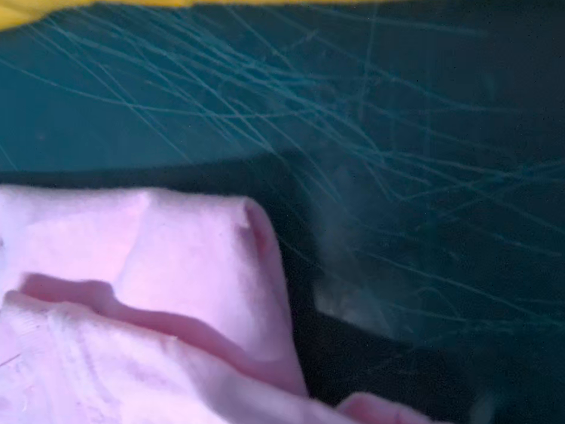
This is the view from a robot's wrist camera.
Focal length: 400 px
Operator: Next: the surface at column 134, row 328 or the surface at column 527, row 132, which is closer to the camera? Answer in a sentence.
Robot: The closer one is the surface at column 527, row 132.
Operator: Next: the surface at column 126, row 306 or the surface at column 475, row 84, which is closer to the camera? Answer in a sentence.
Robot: The closer one is the surface at column 475, row 84.
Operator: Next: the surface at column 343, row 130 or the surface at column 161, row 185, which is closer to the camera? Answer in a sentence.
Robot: The closer one is the surface at column 343, row 130.
